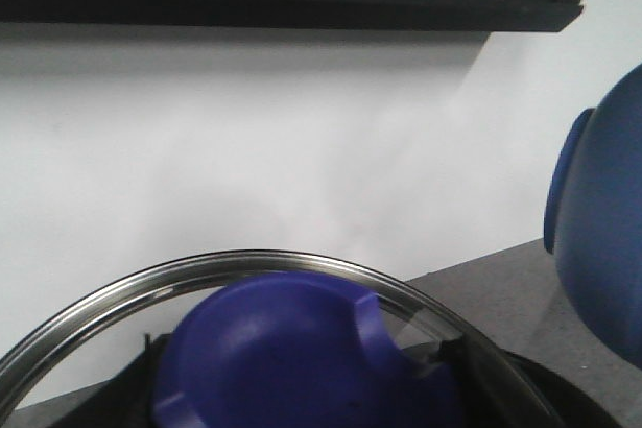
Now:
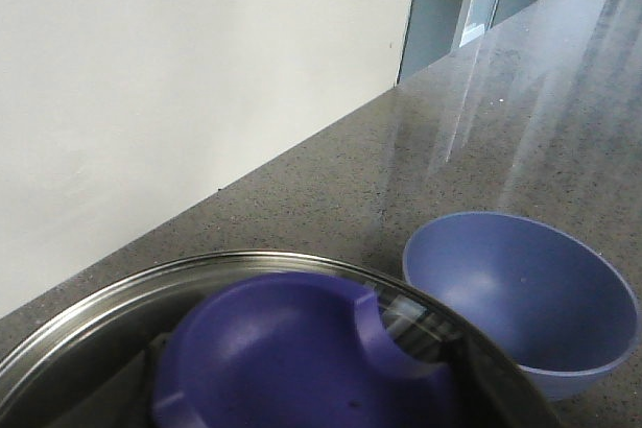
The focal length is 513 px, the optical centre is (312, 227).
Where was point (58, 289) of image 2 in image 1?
hidden
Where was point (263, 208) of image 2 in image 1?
[464, 297]
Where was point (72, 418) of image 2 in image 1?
on the gripper
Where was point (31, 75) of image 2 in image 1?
[358, 176]
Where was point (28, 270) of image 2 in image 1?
hidden
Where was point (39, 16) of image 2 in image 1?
[376, 143]
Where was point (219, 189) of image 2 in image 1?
[430, 272]
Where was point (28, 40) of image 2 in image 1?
[365, 155]
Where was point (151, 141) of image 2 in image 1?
[402, 228]
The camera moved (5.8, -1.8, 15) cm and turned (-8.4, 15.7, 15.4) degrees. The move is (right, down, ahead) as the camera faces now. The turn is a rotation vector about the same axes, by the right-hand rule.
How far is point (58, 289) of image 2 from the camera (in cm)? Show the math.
In image 1: hidden, so can't triangulate
Depth by eye ~ 38.8 cm
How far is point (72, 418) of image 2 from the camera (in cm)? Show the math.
In image 1: it moves with the camera, so can't triangulate
Depth by eye ~ 7.4 cm
